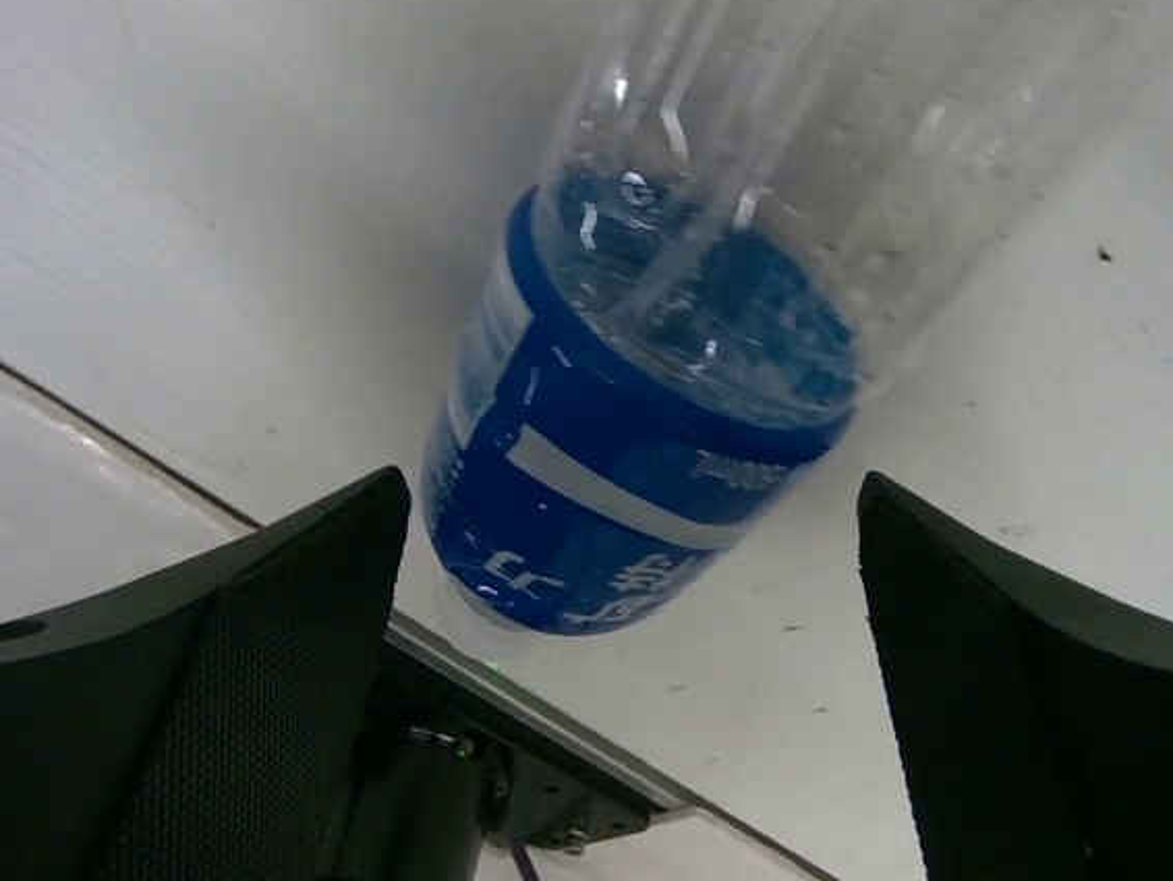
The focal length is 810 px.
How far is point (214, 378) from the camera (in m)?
0.208
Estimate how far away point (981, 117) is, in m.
0.140
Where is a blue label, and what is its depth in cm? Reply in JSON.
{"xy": [587, 488], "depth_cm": 12.5}
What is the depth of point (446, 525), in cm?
14.2
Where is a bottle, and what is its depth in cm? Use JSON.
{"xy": [836, 88], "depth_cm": 14.0}
